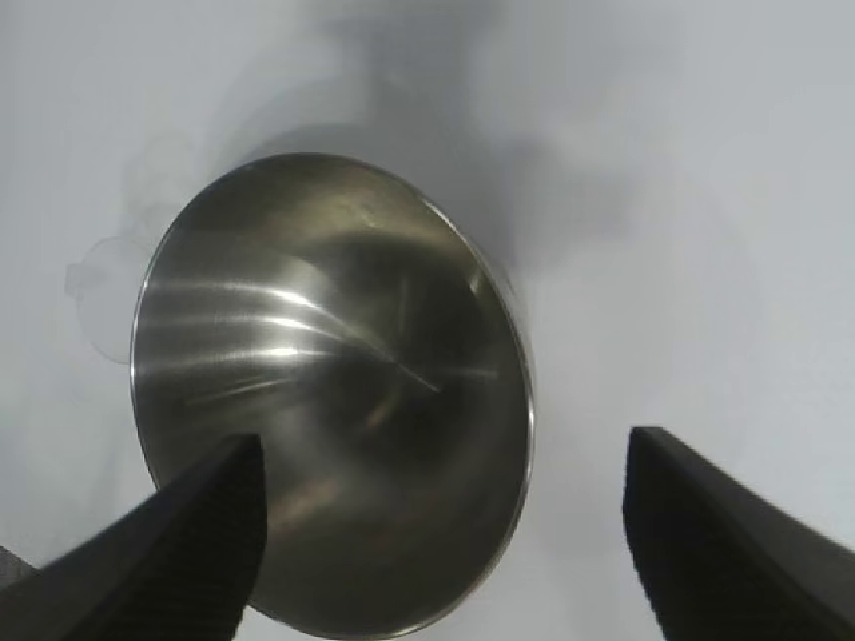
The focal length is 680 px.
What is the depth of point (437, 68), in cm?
36.5
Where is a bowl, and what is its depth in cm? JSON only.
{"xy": [334, 387], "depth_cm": 37.4}
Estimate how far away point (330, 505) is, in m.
0.346
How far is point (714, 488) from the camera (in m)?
0.096
